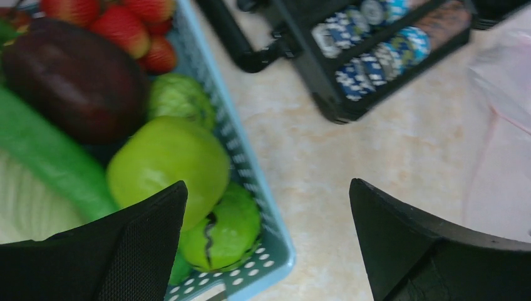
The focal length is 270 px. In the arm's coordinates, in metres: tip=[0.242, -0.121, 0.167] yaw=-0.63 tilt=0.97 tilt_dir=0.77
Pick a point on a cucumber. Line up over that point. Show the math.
Cucumber: at (43, 148)
Where the gripper would land: (241, 180)
Offset right in the picture ~ -0.127 m
Offset up in the picture ~ 0.020 m
Picture right, in the arm's axes = (cos(yaw), sin(yaw)) = (cos(-0.63), sin(-0.63)) = (0.808, -0.589)
Picture up, in the arm's axes = (-sin(yaw), cos(yaw)) = (0.589, 0.808)
Move = offset right * picture right + offset up * picture up = -0.127 * (0.808, -0.589) + 0.020 * (0.589, 0.808) = (-0.091, 0.091) m
Target = tip + move = (0.242, -0.121) + (-0.091, 0.091) = (0.151, -0.030) m
Length of the move = sqrt((-0.091)**2 + 0.091**2) = 0.129 m
Already lined up (within 0.02 m)? 0.129 >= 0.02, so no
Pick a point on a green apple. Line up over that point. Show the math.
Green apple: at (172, 153)
Where the gripper would land: (241, 180)
Offset right in the picture ~ -0.054 m
Offset up in the picture ~ 0.019 m
Picture right, in the arm's axes = (cos(yaw), sin(yaw)) = (cos(-0.63), sin(-0.63)) = (0.808, -0.589)
Picture up, in the arm's axes = (-sin(yaw), cos(yaw)) = (0.589, 0.808)
Move = offset right * picture right + offset up * picture up = -0.054 * (0.808, -0.589) + 0.019 * (0.589, 0.808) = (-0.032, 0.047) m
Target = tip + move = (0.242, -0.121) + (-0.032, 0.047) = (0.210, -0.074) m
Length of the move = sqrt((-0.032)**2 + 0.047**2) = 0.057 m
Already lined up (within 0.02 m)? 0.057 >= 0.02, so no
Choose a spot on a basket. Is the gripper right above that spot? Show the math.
Basket: at (268, 266)
Where the gripper would land: (241, 180)
Offset right in the picture ~ 0.020 m
Offset up in the picture ~ -0.071 m
Picture right, in the arm's axes = (cos(yaw), sin(yaw)) = (cos(-0.63), sin(-0.63)) = (0.808, -0.589)
Picture up, in the arm's axes = (-sin(yaw), cos(yaw)) = (0.589, 0.808)
Move = offset right * picture right + offset up * picture up = 0.020 * (0.808, -0.589) + (-0.071) * (0.589, 0.808) = (-0.026, -0.069) m
Target = tip + move = (0.242, -0.121) + (-0.026, -0.069) = (0.216, -0.190) m
Length of the move = sqrt((-0.026)**2 + (-0.069)**2) = 0.074 m
Lined up (within 0.02 m)? 0.074 >= 0.02, so no
